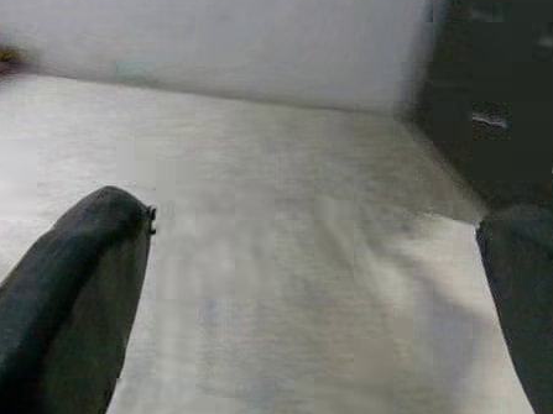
Prompt: How far does the camera sit from the point at (551, 382) in m?
Response: 0.081

Prompt: What's the z-distance of the point at (213, 304) from the camera in m?
Response: 0.700

Prompt: How far from the camera would you say the point at (41, 351) is in m?
Response: 0.059

Prompt: Depth reading at the point at (308, 215) in m?
Response: 0.933

